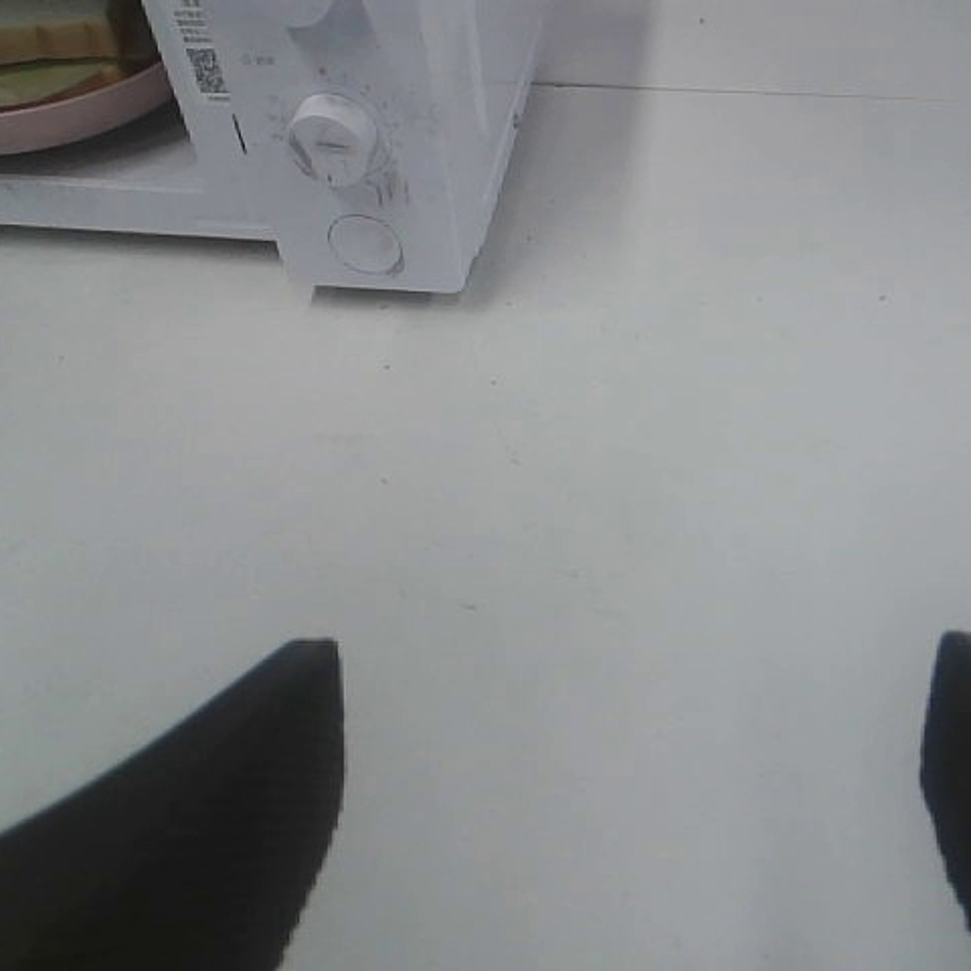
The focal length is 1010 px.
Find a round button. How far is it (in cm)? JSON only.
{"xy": [363, 241], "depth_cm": 50.7}
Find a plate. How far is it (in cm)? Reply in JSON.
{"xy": [57, 122], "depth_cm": 52.2}
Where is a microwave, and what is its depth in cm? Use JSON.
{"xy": [336, 130], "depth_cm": 44.3}
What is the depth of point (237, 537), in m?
0.44
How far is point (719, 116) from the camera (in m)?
0.68
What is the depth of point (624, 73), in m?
0.71
